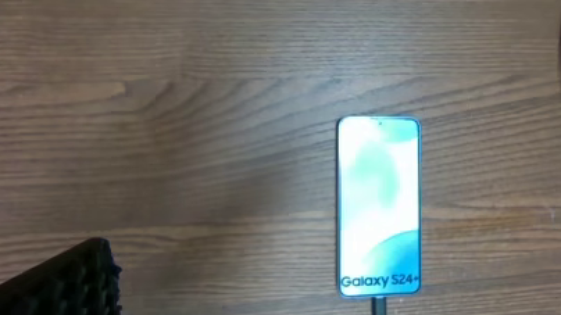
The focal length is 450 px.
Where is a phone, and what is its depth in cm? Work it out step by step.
Location: (378, 139)
Edges: (379, 117), (379, 296)
Apparent size = 296 - 117 = 179 px
Actual size ≈ 15.8 cm
Distance from the camera = focal length * actual size / apparent size = 450 * 15.8 / 179 = 39.7 cm
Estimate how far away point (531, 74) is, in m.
0.448
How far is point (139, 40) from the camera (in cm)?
38.9
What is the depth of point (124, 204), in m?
0.377
